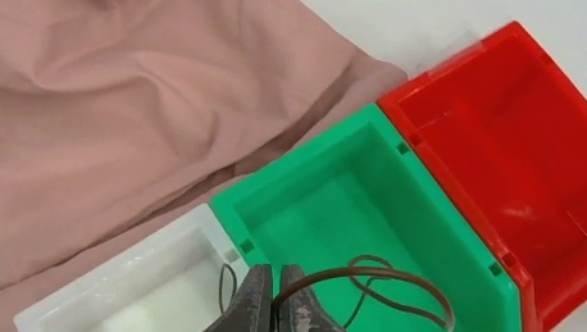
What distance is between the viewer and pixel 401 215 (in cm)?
37.1

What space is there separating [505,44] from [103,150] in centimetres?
28.3

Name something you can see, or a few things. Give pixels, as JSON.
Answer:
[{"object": "thin brown cable", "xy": [399, 287]}]

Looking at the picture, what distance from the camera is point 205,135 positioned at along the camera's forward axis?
15.74 inches

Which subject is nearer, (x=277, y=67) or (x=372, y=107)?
(x=372, y=107)

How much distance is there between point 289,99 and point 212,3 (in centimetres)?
10.8

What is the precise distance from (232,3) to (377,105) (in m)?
0.155

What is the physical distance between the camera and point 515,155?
0.425 m

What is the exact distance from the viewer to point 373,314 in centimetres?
37.4

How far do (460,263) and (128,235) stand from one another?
0.207m

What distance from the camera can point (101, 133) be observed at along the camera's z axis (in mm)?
389

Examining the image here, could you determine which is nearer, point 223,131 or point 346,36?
point 223,131

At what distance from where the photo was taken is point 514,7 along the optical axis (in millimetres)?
482

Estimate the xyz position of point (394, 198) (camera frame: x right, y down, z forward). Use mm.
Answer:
(66, 22, 368)

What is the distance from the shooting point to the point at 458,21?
47.2 centimetres

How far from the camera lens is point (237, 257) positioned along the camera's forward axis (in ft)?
1.002

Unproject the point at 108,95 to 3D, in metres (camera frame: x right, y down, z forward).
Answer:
(-0.131, -0.049, 0.392)

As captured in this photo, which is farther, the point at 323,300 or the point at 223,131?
the point at 223,131
